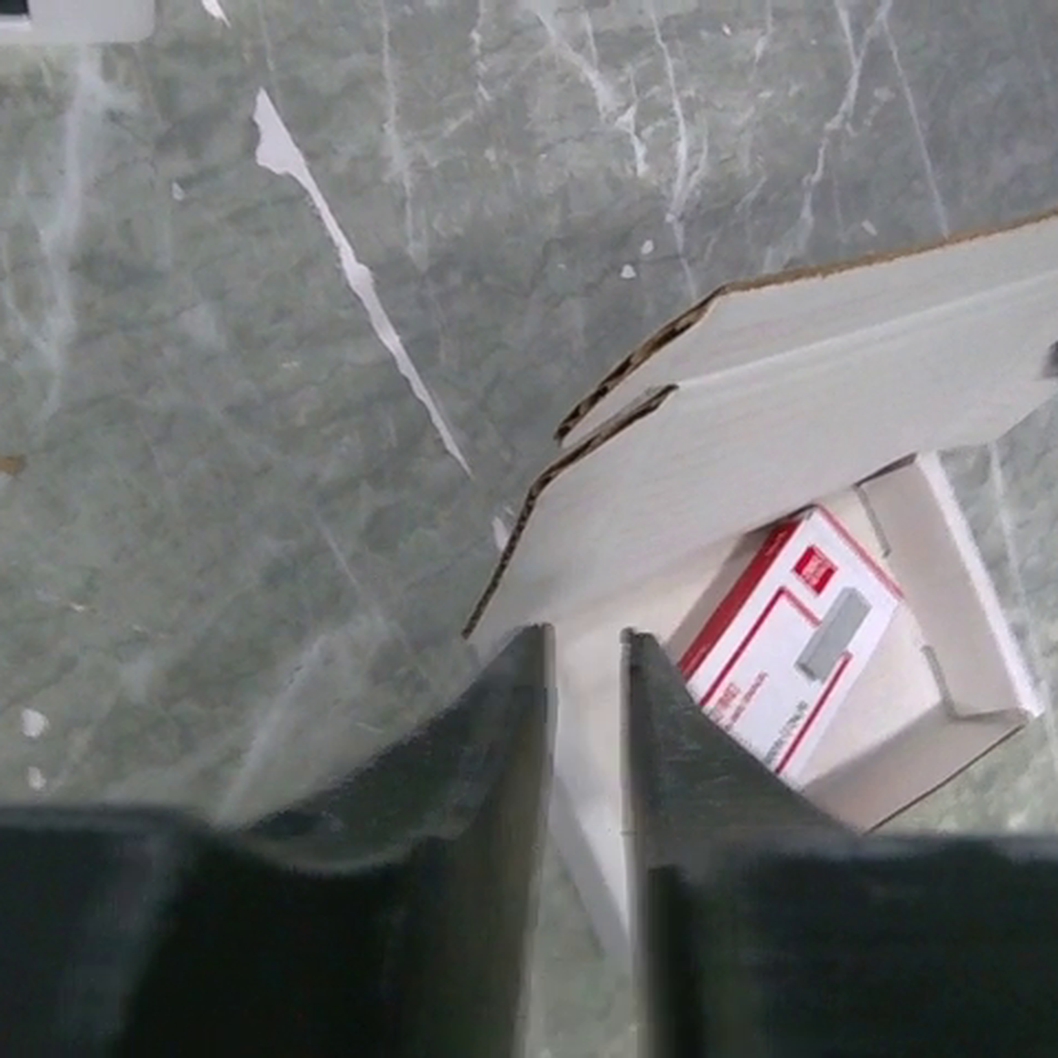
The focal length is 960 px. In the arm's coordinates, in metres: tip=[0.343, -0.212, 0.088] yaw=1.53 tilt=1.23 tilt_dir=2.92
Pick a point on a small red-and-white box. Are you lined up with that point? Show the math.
Small red-and-white box: pixel (787, 640)
Where the gripper would land, going straight down: (453, 699)
Error right in the image ~ 0.077 m
Error up in the image ~ 0.017 m
Image right, in the arm's axes = (cos(yaw), sin(yaw)) = (cos(1.53), sin(1.53)) = (0.041, 0.999)
Image up, in the arm's axes = (-sin(yaw), cos(yaw)) = (-0.999, 0.041)
Move = error right * image right + error up * image up = 0.077 * (0.041, 0.999) + 0.017 * (-0.999, 0.041) = (-0.014, 0.078) m
New position = tip + move = (0.343, -0.212) + (-0.014, 0.078) = (0.329, -0.134) m
Length of the move = sqrt((-0.014)**2 + 0.078**2) = 0.079 m
Lined up (within 0.02 m)? 0.079 >= 0.02, so no
